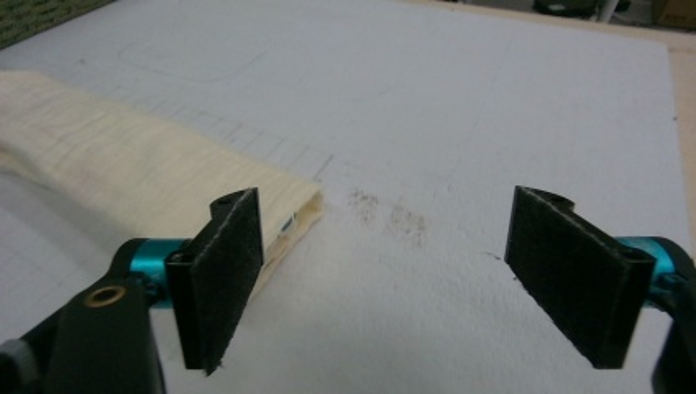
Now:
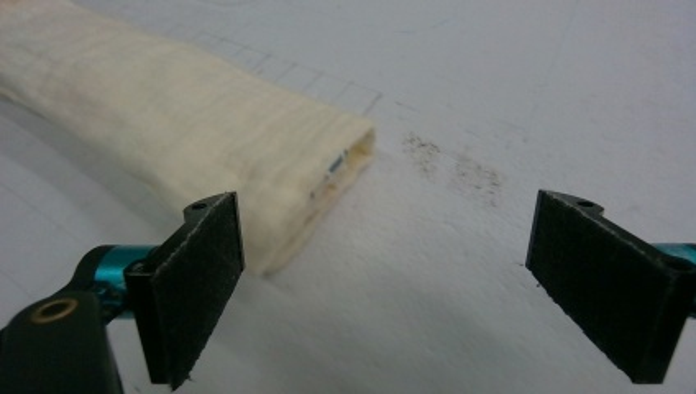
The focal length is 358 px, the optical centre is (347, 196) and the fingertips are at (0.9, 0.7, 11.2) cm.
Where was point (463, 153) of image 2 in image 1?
[397, 203]
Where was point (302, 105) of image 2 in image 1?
[265, 174]
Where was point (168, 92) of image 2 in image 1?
[158, 168]
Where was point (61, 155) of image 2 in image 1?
[63, 220]
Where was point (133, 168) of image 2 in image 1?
[127, 230]
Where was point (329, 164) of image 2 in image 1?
[281, 226]
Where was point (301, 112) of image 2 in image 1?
[262, 177]
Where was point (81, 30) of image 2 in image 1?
[89, 114]
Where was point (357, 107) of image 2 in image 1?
[311, 169]
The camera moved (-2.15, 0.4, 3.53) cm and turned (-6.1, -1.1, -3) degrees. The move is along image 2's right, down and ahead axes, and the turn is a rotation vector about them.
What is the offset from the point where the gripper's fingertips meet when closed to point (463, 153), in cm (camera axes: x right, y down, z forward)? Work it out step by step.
In image 1: (397, 203)
Lens distortion: small
Corrected for the turn = (397, 203) rotated by (6.1, 1.1, 3) degrees = (405, 168)
Parallax in x = 405 − 463 = -58 px
Pixels from centre = 405 − 347 = 58 px
Depth = (focal length × move right − pixels from centre × move ahead) ÷ parallax = (358 × (-2.15) − 58 × 3.53) ÷ (-58) = (-769.7 − 204.74) ÷ (-58) = -974.44 ÷ (-58) = 16.8 cm
Right of the camera = (x − centre x) × depth ÷ focal length = (463 − 347) × 16.8 ÷ 358 = 5.4 cm
Down from the camera = (y − centre y) × depth ÷ focal length = (153 − 196) × 16.8 ÷ 358 = -2.0 cm
Offset = (right, down, depth) − fingertips = (5.4, -2.0, 16.8) − (0.9, 0.7, 11.2) = (4.5, -2.7, 5.6) cm
Would closing now pinch that exact spot? no
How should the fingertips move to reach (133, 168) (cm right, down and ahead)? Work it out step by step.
In image 1: (127, 230)
Lens distortion: small, but the shift is too small to rely on once the turn is undone
Estimated depth ≈ 15.1 cm
Right of the camera = (x − centre x) × depth ÷ focal length = (133 − 347) × 15.1 ÷ 358 = -9.0 cm
Down from the camera = (y − centre y) × depth ÷ focal length = (168 − 196) × 15.1 ÷ 358 = -1.2 cm
Offset = (right, down, depth) − fingertips = (-9.0, -1.2, 15.1) − (0.9, 0.7, 11.2) = (-9.9, -1.9, 3.9) cm
Would closing now pinch that exact spot? no
